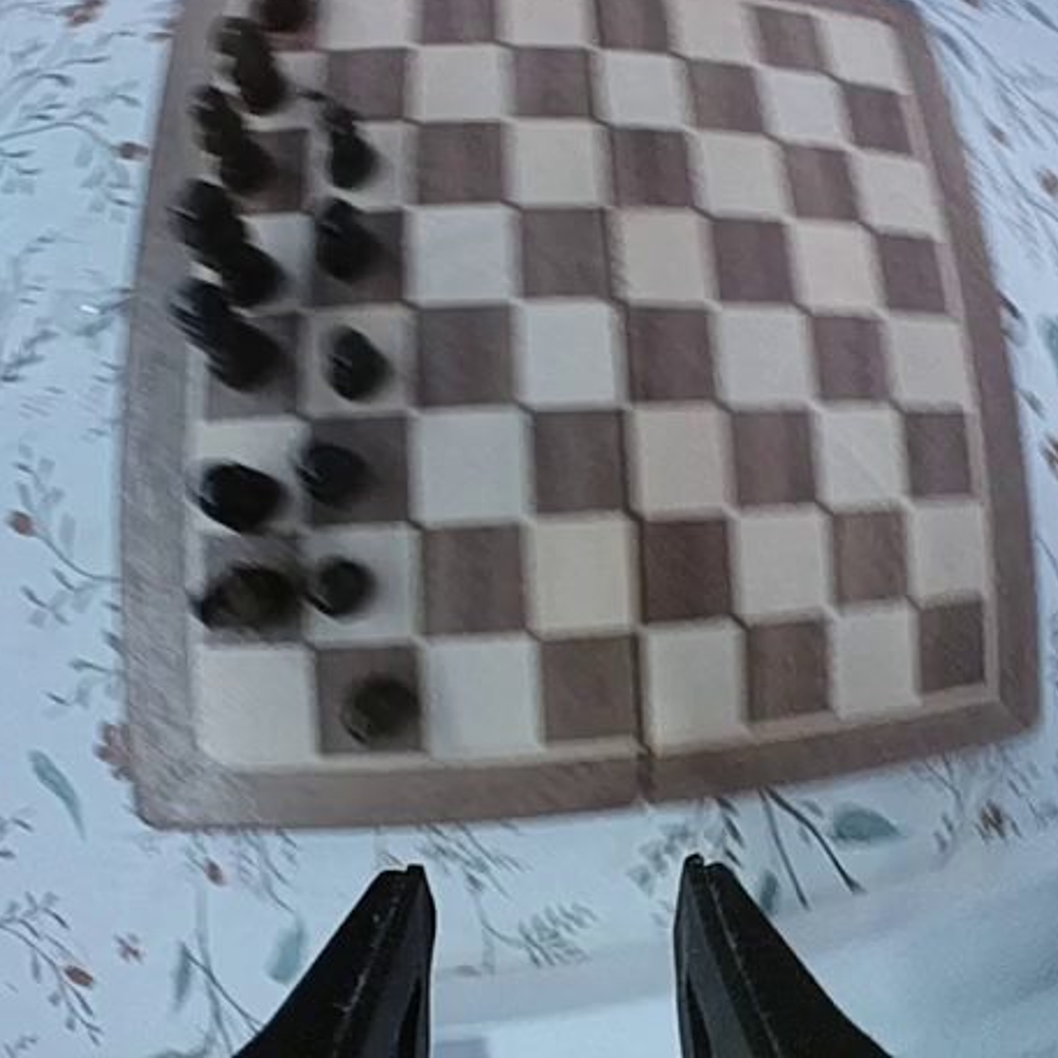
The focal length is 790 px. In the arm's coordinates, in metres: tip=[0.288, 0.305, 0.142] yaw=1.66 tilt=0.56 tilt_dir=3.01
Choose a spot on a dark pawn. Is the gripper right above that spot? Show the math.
Dark pawn: pixel (237, 496)
Spot straight below the gripper: (492, 740)
Offset right in the image ≈ -0.065 m
Offset up in the image ≈ 0.064 m
Image right, in the arm's axes = (cos(yaw), sin(yaw)) = (cos(1.66), sin(1.66)) = (-0.089, 0.996)
Image up, in the arm's axes = (-sin(yaw), cos(yaw)) = (-0.996, -0.089)
Move = offset right × image right + offset up × image up = -0.065 × (-0.089, 0.996) + 0.064 × (-0.996, -0.089) = (-0.058, -0.070) m
New position = tip + move = (0.288, 0.305) + (-0.058, -0.070) = (0.230, 0.235) m
Distance to move = √((-0.058)² + (-0.070)²) = 0.091 m
Lined up (within 0.02 m)? 0.091 ≥ 0.02, so no
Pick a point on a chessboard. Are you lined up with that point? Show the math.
Chessboard: pixel (684, 524)
Spot straight below the gripper: (492, 740)
Offset right in the image ≈ 0.054 m
Offset up in the image ≈ 0.056 m
Image right, in the arm's axes = (cos(yaw), sin(yaw)) = (cos(1.66), sin(1.66)) = (-0.089, 0.996)
Image up, in the arm's axes = (-sin(yaw), cos(yaw)) = (-0.996, -0.089)
Move = offset right × image right + offset up × image up = 0.054 × (-0.089, 0.996) + 0.056 × (-0.996, -0.089) = (-0.061, 0.049) m
New position = tip + move = (0.288, 0.305) + (-0.061, 0.049) = (0.227, 0.354) m
Distance to move = √((-0.061)² + 0.049²) = 0.078 m
Lined up (within 0.02 m)? 0.078 ≥ 0.02, so no
